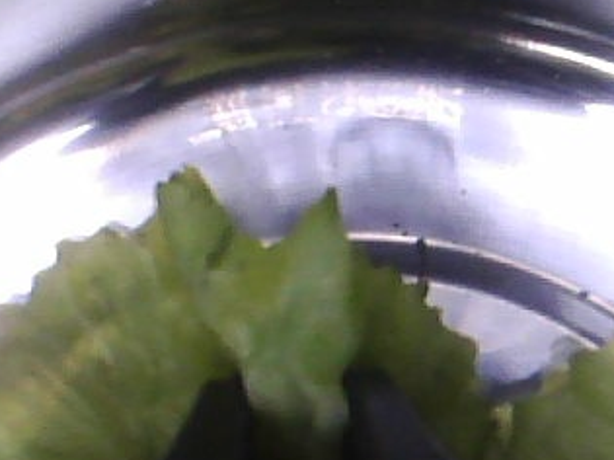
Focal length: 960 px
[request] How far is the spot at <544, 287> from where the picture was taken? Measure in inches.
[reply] The depth is 5.7 in.
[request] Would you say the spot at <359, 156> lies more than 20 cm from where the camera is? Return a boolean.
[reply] False
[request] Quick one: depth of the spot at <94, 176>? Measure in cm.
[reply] 14.5 cm, roughly.
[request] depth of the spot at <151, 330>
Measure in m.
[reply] It's 0.118 m away.
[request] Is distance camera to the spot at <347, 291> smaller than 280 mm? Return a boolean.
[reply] True
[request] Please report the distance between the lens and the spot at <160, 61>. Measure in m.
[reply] The spot at <160, 61> sits about 0.145 m away.
